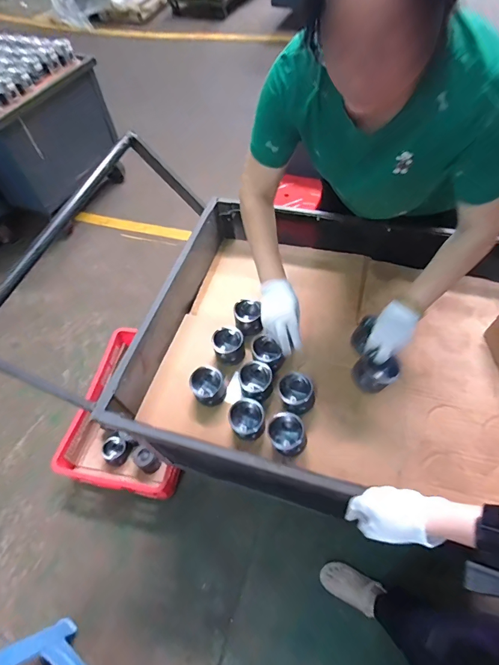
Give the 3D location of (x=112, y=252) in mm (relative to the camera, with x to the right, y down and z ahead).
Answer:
(-766, -444, 2061)

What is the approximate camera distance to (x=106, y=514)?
1.342m

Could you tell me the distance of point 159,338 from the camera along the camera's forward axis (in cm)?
101.6

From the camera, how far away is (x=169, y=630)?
1.122 m

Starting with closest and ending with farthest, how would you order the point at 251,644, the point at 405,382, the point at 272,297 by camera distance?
the point at 272,297
the point at 405,382
the point at 251,644

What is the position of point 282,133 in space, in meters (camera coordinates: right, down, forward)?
(0.067, -0.402, 0.745)

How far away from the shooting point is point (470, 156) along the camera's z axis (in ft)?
2.071

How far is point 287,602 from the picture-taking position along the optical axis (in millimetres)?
1144

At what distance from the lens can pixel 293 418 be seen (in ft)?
2.820

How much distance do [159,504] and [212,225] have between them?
3.254 feet

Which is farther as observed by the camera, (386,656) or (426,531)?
(386,656)

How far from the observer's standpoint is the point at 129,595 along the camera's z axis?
120.3cm

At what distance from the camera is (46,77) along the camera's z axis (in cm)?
168.2

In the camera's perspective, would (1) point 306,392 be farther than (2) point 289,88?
Yes

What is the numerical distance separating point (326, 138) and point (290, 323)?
390 millimetres

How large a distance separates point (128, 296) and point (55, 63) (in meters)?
1.127

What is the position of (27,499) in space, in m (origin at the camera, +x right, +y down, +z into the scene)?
(-0.834, 0.630, 1.391)

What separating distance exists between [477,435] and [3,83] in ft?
7.150

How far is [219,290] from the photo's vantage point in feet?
3.708

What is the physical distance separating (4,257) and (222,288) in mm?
1612

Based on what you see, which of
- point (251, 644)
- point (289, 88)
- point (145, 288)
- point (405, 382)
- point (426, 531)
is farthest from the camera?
point (145, 288)

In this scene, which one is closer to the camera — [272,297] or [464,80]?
[464,80]

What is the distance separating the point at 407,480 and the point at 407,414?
0.508 ft
